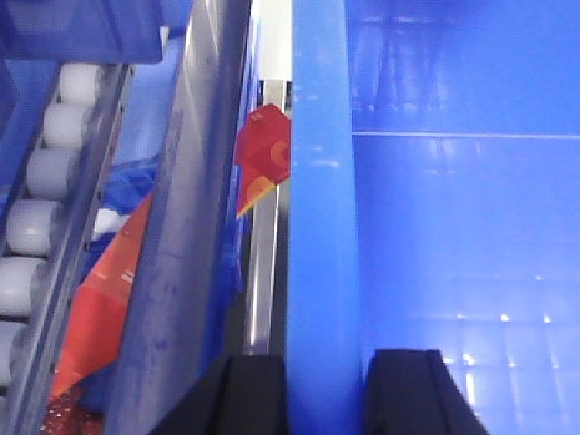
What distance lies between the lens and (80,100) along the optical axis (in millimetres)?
385

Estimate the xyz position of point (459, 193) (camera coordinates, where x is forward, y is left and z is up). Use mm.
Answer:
(319, -88, 12)

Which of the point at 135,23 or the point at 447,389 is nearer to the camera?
the point at 447,389

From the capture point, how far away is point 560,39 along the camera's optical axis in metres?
0.270

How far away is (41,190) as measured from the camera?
34.7 cm

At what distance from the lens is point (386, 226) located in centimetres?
32.5

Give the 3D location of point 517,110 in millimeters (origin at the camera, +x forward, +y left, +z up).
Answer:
(319, -118, 56)

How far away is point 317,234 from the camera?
11.5 cm

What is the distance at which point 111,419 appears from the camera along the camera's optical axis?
10.03 inches

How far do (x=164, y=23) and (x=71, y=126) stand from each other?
0.101m

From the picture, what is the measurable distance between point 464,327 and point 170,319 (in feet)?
0.442

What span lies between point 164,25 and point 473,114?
22.0cm

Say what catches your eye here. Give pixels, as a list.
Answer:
- red-orange packet (263, 150)

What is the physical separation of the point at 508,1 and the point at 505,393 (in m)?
0.165

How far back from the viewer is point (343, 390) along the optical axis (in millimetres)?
106

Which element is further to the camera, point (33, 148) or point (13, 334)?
point (33, 148)

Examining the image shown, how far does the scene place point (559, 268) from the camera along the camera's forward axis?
295 mm
